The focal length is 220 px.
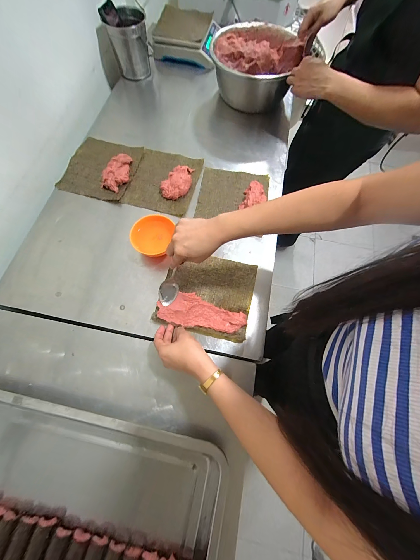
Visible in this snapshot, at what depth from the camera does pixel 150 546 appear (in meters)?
0.36

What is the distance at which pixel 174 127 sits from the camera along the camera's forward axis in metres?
0.71

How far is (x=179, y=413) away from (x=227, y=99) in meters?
0.90

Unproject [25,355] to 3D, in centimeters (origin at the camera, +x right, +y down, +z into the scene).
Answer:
(-38.1, 15.5, 45.5)

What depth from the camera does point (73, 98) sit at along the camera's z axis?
0.71 metres

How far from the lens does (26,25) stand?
22.66 inches

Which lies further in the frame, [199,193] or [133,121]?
[133,121]

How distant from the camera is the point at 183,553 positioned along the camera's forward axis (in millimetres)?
351

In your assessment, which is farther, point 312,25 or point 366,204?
point 312,25

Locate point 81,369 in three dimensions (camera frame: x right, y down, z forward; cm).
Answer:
(-26.6, 18.5, 45.5)

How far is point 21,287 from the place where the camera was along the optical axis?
495 millimetres

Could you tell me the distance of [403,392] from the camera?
150 millimetres

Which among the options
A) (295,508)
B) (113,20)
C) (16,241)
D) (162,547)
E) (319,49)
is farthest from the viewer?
(319,49)

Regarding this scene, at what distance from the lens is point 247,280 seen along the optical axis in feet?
1.66

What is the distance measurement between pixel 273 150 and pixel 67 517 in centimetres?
94.4

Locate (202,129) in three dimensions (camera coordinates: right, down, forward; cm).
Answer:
(-2.6, -48.3, 70.6)

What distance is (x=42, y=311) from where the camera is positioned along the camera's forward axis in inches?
18.68

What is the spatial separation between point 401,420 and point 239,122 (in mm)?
830

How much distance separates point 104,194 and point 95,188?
0.104ft

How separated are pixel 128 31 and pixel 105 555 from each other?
1221 mm

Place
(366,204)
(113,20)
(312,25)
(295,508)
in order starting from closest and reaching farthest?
(295,508) < (366,204) < (312,25) < (113,20)

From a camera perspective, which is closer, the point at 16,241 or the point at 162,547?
the point at 162,547

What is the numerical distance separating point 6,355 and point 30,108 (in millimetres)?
684
